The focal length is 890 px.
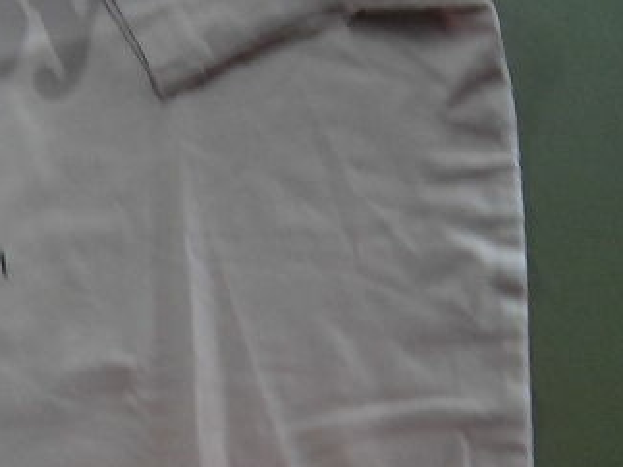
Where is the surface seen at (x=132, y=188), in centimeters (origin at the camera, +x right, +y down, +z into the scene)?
(-6.6, -1.7, 32.7)

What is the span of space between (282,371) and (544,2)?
0.152 m

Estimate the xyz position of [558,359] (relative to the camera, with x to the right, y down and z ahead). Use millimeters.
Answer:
(79, 41, 295)

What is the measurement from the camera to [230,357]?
313mm

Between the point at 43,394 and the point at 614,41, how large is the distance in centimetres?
23.2

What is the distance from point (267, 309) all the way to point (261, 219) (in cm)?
3.2

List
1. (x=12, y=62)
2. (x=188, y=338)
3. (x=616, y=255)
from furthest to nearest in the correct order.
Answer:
(x=12, y=62)
(x=188, y=338)
(x=616, y=255)

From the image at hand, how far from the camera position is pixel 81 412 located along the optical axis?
319 mm

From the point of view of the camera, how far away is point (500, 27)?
1.018ft

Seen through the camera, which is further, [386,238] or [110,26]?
[110,26]

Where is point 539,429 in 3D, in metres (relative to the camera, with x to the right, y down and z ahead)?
(0.073, 0.063, 0.294)

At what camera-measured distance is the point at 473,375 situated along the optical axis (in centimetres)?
29.8

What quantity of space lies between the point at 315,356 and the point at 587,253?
0.095 metres

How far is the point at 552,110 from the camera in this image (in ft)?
0.998

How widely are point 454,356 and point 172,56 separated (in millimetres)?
147

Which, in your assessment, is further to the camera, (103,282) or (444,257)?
(103,282)

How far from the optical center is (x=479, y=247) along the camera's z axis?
0.303 metres

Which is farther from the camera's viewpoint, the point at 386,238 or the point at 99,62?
the point at 99,62

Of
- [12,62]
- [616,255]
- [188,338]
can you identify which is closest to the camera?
[616,255]

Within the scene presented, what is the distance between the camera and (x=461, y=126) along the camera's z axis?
0.309 metres

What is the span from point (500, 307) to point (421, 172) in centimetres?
5.2

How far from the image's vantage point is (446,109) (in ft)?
1.017

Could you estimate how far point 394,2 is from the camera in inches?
12.50
